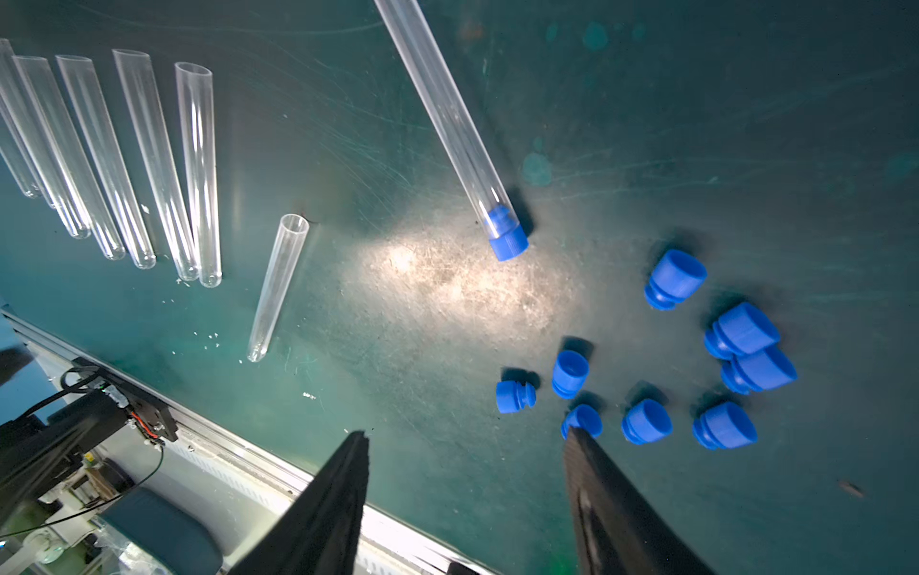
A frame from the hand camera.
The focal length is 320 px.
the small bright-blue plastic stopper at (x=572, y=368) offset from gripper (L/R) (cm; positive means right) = 5.4
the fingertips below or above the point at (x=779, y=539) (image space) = above
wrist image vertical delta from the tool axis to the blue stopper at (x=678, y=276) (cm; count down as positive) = -3.2
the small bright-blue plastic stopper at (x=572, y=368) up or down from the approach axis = down
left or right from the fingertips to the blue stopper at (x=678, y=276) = right
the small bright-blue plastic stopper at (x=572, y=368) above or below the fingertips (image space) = above
